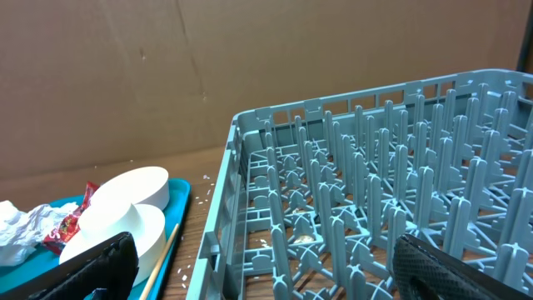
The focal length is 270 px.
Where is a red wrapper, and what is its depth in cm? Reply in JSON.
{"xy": [58, 237], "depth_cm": 38.3}
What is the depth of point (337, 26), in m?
0.526
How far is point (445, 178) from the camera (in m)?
0.344
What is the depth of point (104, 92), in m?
0.592
